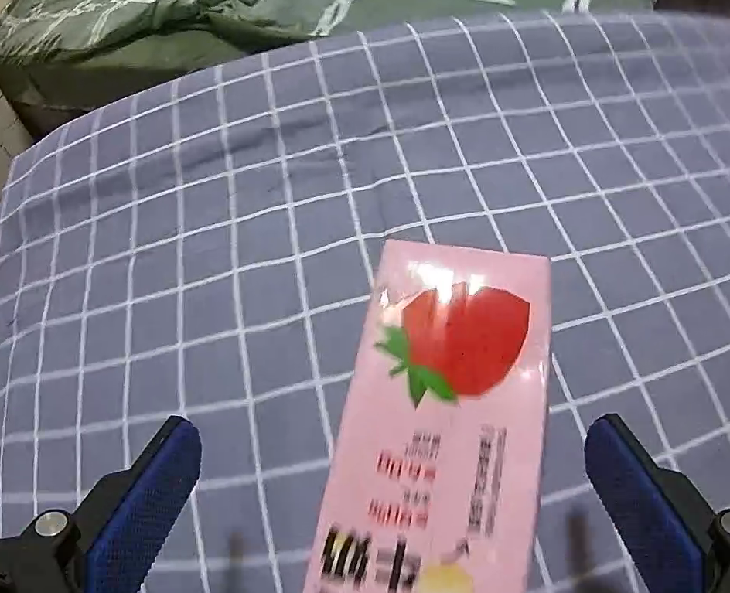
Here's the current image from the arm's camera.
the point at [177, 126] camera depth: 23 cm.
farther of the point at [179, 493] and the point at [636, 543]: The point at [179, 493].
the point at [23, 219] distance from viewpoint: 23 cm.
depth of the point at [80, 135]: 24 cm.
